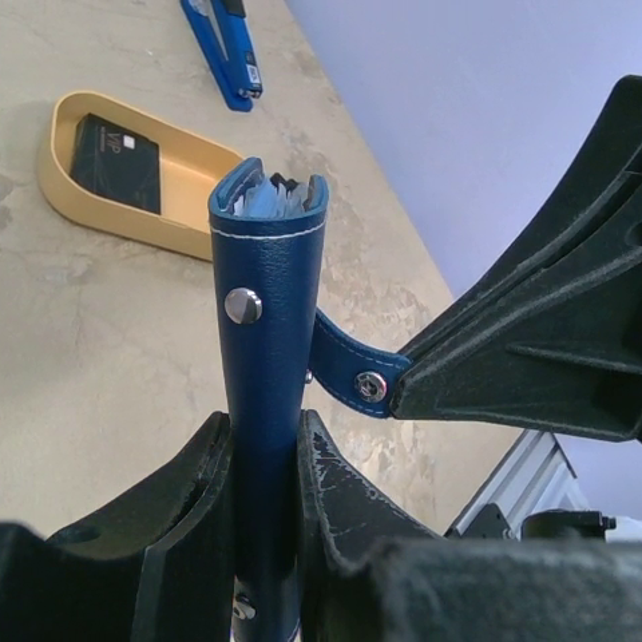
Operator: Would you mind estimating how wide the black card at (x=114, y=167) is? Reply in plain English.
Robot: The real-world width of the black card at (x=114, y=167) is close to 6.7 cm.
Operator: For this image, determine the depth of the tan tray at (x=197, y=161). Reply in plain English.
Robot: The camera is separated from the tan tray at (x=197, y=161) by 52.0 cm.
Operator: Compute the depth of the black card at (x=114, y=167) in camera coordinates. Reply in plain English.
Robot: Seen from the camera, the black card at (x=114, y=167) lies at a depth of 44.4 cm.
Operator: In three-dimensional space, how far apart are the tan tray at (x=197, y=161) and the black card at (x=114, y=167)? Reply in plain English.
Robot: The distance of the tan tray at (x=197, y=161) from the black card at (x=114, y=167) is about 9.6 cm.
